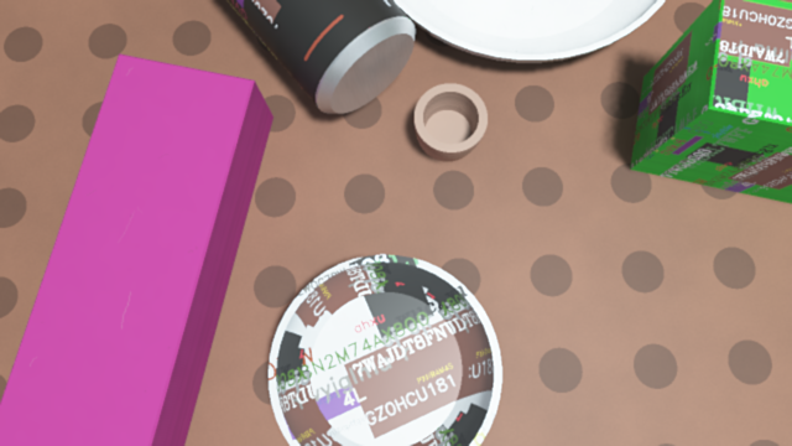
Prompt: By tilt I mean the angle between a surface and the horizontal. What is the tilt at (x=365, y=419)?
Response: approx. 0°

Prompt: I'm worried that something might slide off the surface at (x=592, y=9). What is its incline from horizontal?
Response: approx. 1°

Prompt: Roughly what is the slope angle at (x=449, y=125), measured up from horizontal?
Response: approx. 0°

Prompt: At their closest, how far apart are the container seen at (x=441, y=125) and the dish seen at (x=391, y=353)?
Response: approx. 1.9 in

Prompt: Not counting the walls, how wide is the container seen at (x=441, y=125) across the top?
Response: approx. 0.9 in

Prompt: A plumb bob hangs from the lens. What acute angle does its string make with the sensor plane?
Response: approx. 78°

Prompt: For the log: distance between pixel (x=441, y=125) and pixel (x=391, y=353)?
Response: approx. 4.1 in

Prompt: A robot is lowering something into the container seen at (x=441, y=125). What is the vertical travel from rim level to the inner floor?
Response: approx. 0.6 in

